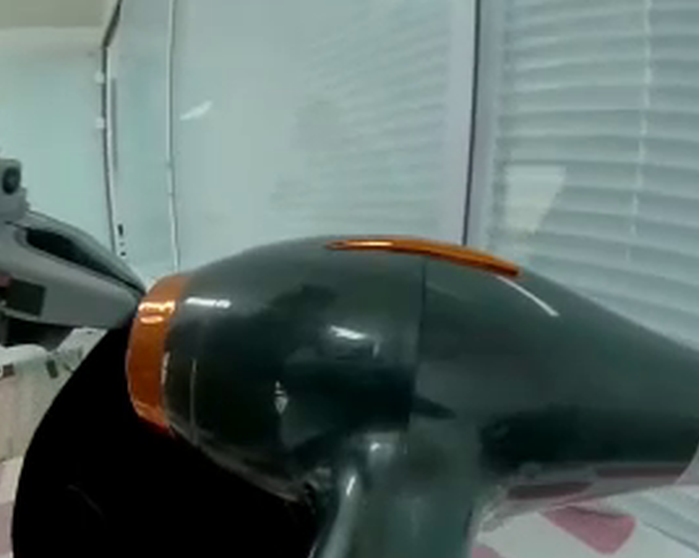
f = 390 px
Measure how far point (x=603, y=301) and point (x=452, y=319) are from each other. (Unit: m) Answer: Looks like 0.297 m.
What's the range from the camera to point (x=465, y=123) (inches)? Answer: Looks like 15.5 in.
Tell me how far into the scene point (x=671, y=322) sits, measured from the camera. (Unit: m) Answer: 0.264 m, roughly.
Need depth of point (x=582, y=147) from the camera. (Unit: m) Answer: Close to 0.325 m.
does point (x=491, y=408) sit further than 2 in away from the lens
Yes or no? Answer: Yes
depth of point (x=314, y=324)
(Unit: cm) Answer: Estimated at 9.4 cm.
